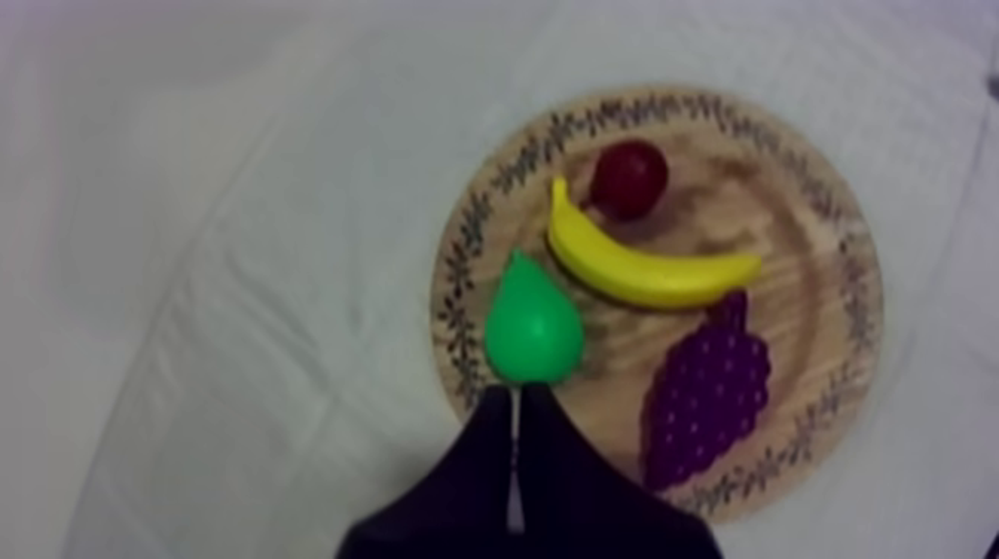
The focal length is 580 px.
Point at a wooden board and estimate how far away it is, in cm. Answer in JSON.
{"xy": [810, 186], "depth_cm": 36.9}
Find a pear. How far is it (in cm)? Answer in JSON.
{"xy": [531, 332], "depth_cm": 35.0}
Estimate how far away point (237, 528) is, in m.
0.443
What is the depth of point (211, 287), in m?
0.492
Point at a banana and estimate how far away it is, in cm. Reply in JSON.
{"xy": [645, 271], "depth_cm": 36.1}
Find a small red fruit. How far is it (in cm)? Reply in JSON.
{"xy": [631, 177], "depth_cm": 37.0}
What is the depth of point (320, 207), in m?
0.477
